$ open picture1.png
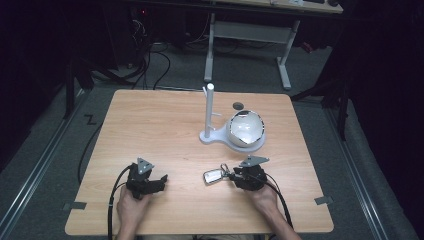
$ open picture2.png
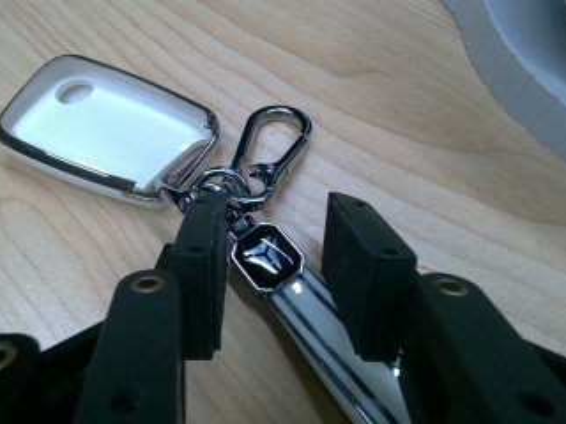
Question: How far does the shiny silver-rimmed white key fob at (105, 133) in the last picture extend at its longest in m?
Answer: 0.065 meters

